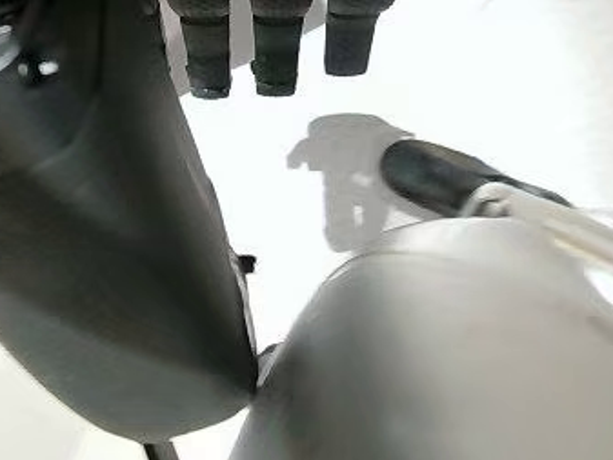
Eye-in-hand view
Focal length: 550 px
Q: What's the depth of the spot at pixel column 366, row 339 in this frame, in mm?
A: The depth of the spot at pixel column 366, row 339 is 94 millimetres.
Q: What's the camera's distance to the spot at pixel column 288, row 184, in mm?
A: Relative to the camera, the spot at pixel column 288, row 184 sits at a depth of 685 millimetres.
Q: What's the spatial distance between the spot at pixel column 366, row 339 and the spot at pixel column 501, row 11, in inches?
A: As the crow flies, the spot at pixel column 366, row 339 to the spot at pixel column 501, row 11 is 24.7 inches.
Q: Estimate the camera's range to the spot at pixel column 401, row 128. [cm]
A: The spot at pixel column 401, row 128 has a depth from the camera of 65.7 centimetres.
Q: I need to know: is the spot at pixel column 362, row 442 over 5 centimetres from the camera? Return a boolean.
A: true
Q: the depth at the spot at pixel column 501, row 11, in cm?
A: Relative to the camera, the spot at pixel column 501, row 11 sits at a depth of 62.7 centimetres.
